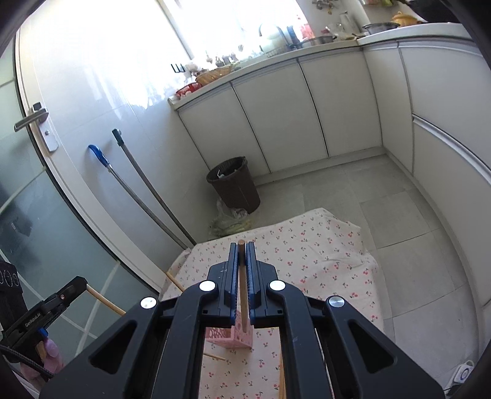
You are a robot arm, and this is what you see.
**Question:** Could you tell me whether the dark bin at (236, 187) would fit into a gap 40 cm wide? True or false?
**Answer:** true

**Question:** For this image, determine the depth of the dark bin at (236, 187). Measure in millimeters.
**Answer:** 1036 mm from the camera.

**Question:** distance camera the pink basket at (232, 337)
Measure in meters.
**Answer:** Roughly 0.27 m from the viewpoint.

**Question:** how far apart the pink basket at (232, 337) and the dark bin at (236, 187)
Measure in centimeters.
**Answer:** About 83 cm, straight-line.

